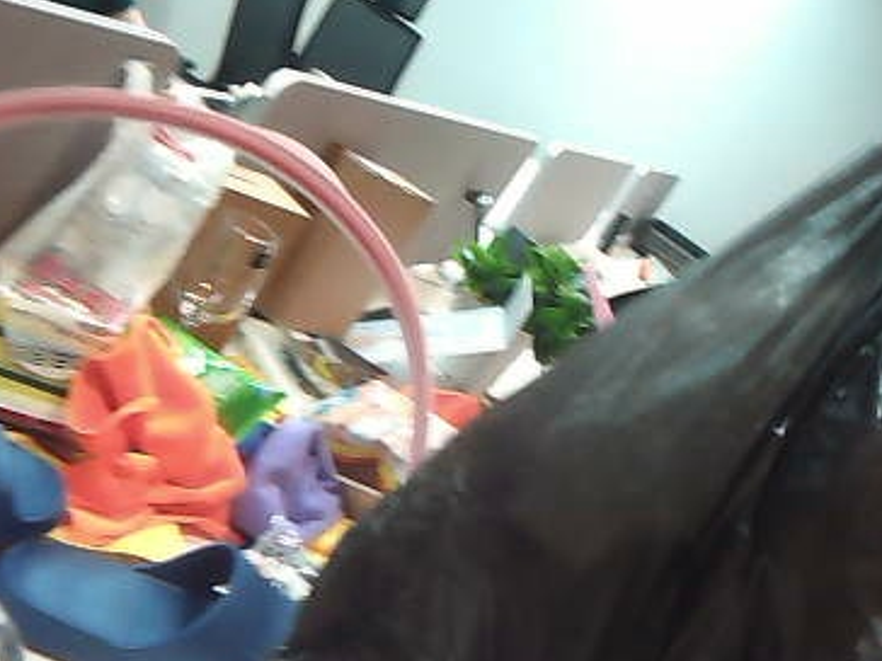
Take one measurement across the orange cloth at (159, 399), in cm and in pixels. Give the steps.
Actual size ≈ 16.1 cm
Edge pixels: (151, 523), (164, 332)
Size in pixels = sqrt((164 - 151)^2 + (523 - 332)^2) = 191 px
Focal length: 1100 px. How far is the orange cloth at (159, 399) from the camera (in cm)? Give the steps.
Distance = focal length * actual size / size in pixels = 1100 * 16.1 / 191 = 92.7 cm
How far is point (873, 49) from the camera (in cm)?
490.7
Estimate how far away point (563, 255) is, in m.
1.735
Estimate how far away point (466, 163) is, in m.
2.003
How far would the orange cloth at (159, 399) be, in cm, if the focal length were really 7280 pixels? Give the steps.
Distance = focal length * actual size / size in pixels = 7280 * 16.1 / 191 = 613.7 cm
